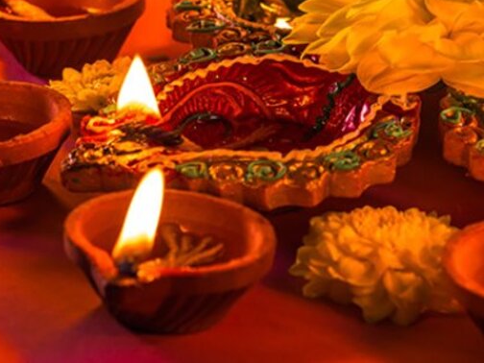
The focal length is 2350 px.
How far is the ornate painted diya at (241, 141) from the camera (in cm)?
74.5
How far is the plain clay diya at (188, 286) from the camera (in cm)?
67.6
